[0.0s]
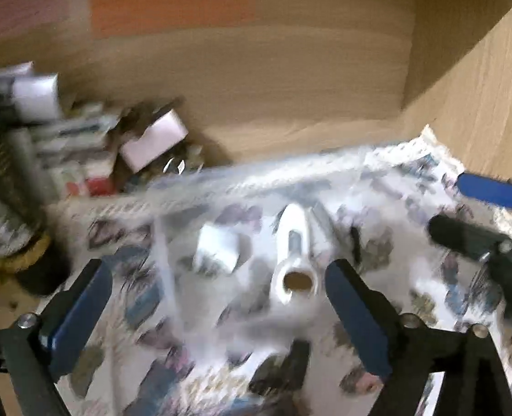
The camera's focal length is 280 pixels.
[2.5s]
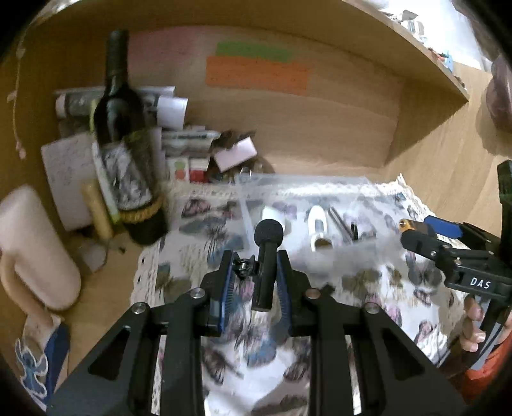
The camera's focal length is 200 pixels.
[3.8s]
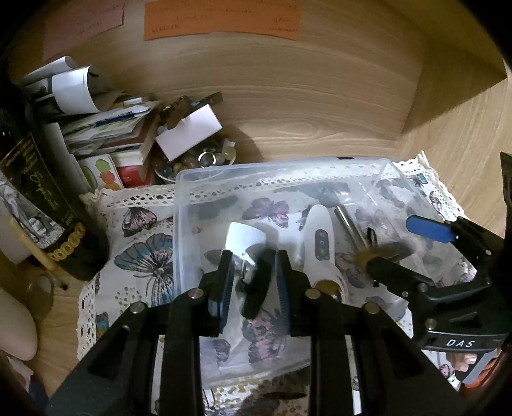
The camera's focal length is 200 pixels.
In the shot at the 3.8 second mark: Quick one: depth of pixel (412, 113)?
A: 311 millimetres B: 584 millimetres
A: 311 millimetres
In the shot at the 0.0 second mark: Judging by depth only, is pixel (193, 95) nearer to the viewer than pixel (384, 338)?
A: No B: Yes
A: No
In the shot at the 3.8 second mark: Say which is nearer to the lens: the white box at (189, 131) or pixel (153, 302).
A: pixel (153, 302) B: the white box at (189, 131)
A: pixel (153, 302)
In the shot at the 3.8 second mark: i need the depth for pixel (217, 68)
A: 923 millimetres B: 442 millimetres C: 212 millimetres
C: 212 millimetres
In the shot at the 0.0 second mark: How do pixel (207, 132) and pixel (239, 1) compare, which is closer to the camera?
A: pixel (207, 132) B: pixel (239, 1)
B: pixel (239, 1)
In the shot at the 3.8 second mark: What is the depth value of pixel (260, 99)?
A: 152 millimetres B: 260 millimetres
B: 260 millimetres
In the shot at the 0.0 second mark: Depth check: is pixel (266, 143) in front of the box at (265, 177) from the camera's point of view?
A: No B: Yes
A: No
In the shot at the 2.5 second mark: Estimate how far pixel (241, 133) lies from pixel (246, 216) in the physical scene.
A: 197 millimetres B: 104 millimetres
A: 197 millimetres
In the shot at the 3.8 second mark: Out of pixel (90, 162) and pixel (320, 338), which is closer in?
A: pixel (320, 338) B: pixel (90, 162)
A: pixel (320, 338)
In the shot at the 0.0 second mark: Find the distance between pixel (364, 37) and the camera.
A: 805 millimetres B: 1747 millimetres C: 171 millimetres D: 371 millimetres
D: 371 millimetres
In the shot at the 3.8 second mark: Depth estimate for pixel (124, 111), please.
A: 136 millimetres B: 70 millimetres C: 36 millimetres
A: 136 millimetres
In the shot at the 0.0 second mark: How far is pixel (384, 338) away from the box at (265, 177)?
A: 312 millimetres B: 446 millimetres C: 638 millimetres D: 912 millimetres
A: 312 millimetres
